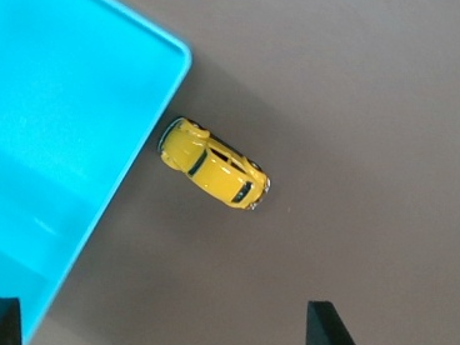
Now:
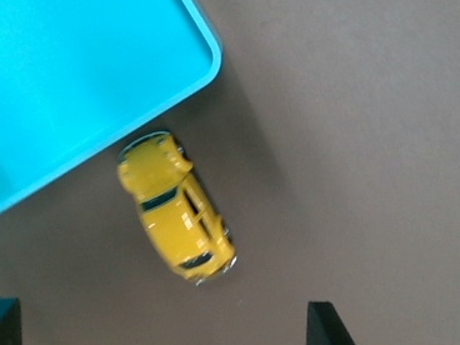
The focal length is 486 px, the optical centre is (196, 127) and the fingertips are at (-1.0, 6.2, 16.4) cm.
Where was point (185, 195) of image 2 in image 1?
[213, 152]
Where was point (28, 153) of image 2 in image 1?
[93, 177]
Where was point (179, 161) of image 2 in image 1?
[199, 133]
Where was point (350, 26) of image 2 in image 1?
out of view
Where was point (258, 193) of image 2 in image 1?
[263, 129]
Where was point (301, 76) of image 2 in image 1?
[250, 36]
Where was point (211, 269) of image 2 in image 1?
[257, 193]
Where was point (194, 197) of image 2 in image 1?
[220, 151]
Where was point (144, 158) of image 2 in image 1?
[175, 142]
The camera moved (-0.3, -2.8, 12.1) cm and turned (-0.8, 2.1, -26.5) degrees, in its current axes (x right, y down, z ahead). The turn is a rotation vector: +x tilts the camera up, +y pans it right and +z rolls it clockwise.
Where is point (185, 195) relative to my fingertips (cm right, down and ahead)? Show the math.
In image 1: (213, 152)
Lens distortion: small
With the camera's turn undone = (213, 152) rotated by (0.8, -2.1, 26.5) degrees = (184, 146)
Parallax in y = 146 - 195 = -49 px
Pixels from centre = 146 - 127 = 19 px
Depth = (focal length · move down - pixels from centre · move ahead) / parallax = (486 · (-2.8) - 19 · 12.1) / (-49) = (-1360.8 - 229.9) / (-49) = -1590.7 / (-49) = 32.5 cm
Right of the camera = (x - centre x) · depth / focal length = (185 - 196) · 32.5 / 486 = -0.7 cm
Down from the camera = (y - centre y) · depth / focal length = (195 - 127) · 32.5 / 486 = 4.5 cm
Offset = (right, down, depth) - fingertips = (-0.7, 4.5, 32.5) - (-1.0, 6.2, 16.4) = (0.3, -1.7, 16.1) cm
Between the fingers? no
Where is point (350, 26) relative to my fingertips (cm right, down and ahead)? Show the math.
In image 1: out of view, so can't triangulate
Depth by eye ≈ 31.5 cm
Right of the camera = (x - centre x) · depth / focal length = (350 - 196) · 31.5 / 486 = 10.0 cm
Down from the camera = (y - centre y) · depth / focal length = (26 - 127) · 31.5 / 486 = -6.5 cm
Offset = (right, down, depth) - fingertips = (10.0, -6.5, 31.5) - (-1.0, 6.2, 16.4) = (11.0, -12.7, 15.1) cm
Between the fingers? no
